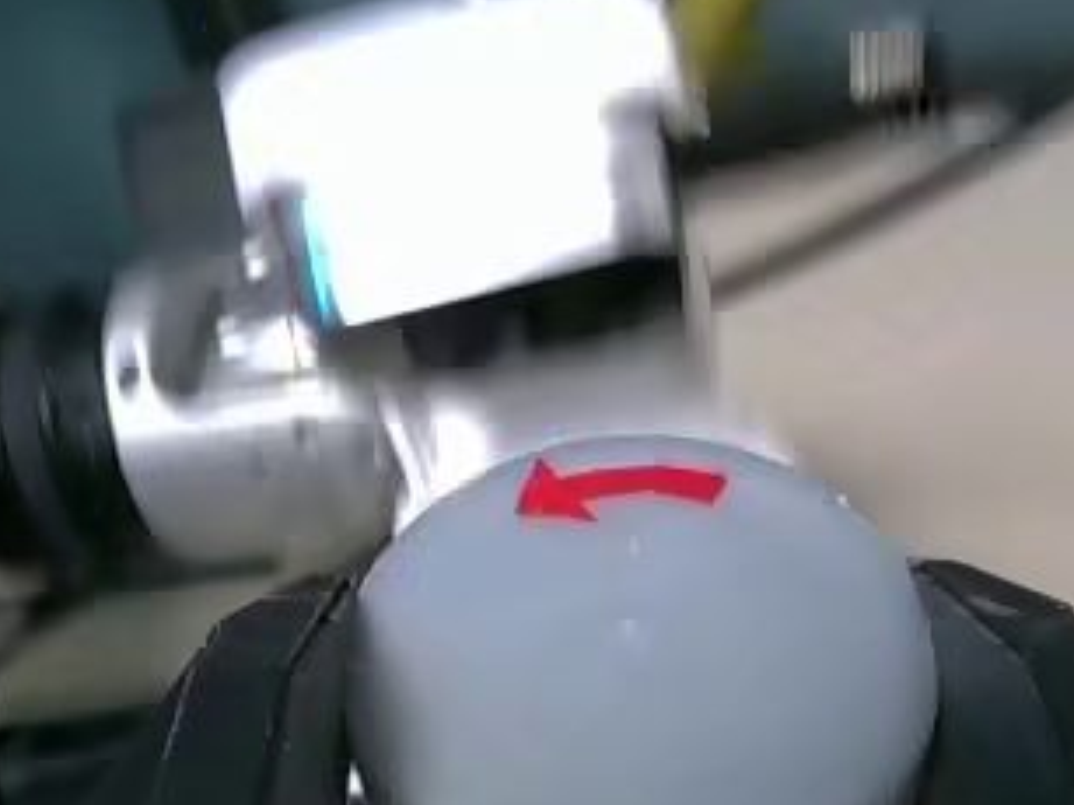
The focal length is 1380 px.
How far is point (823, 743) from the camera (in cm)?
11.5
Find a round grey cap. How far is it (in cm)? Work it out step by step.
Location: (648, 677)
Edge pixels: (351, 694), (935, 694)
Size in the image = 935 - 351 = 584 px
Real size: about 5.1 cm
Depth = focal length * real size / size in the image = 1380 * 5.1 / 584 = 12.1 cm
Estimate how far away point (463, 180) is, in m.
0.170
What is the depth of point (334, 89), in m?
0.172
